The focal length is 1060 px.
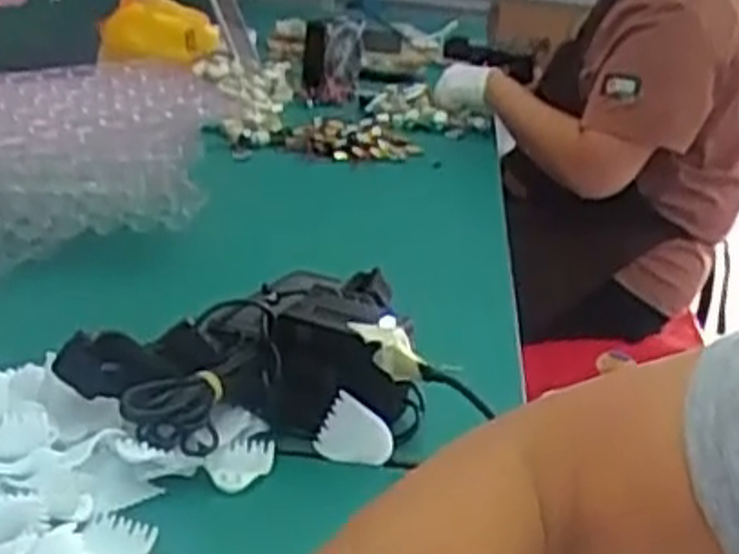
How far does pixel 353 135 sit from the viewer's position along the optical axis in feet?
4.616

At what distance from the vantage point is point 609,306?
1.523 metres

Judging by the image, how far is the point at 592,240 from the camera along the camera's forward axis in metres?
1.459

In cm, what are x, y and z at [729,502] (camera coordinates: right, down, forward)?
(10.0, 6.3, 29.3)

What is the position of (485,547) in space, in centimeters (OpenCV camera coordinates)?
(3.6, 8.3, 32.5)

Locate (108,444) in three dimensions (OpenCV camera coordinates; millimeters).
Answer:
(-144, 92, 587)

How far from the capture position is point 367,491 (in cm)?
63.3

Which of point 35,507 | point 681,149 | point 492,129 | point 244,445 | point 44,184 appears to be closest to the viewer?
point 35,507

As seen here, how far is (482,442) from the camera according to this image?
36.1 cm

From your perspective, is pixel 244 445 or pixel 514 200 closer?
pixel 244 445

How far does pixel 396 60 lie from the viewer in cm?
214.5

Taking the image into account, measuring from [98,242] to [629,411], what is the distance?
656 mm

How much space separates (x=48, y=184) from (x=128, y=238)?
82mm

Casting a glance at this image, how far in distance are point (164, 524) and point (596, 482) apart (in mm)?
304

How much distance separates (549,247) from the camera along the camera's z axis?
1.435 metres

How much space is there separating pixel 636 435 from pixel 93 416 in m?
0.364

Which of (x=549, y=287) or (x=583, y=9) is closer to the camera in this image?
(x=549, y=287)

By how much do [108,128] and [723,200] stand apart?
37.12 inches

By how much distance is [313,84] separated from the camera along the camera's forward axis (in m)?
1.713

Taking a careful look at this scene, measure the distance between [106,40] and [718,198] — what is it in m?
0.935

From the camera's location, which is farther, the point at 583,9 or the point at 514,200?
the point at 583,9

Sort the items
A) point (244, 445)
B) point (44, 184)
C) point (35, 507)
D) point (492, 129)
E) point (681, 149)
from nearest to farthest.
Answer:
1. point (35, 507)
2. point (244, 445)
3. point (44, 184)
4. point (681, 149)
5. point (492, 129)

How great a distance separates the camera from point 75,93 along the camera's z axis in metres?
0.959
